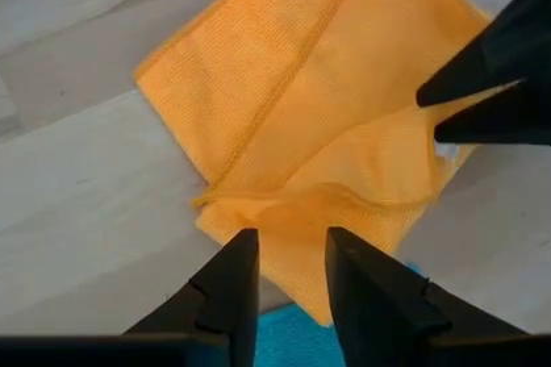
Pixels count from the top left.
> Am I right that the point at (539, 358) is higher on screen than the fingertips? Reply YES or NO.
NO
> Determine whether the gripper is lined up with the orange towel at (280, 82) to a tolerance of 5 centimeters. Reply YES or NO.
YES
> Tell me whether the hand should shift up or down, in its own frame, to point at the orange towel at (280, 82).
up
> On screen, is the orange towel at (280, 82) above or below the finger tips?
above
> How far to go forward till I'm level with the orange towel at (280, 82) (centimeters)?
16.6 centimeters
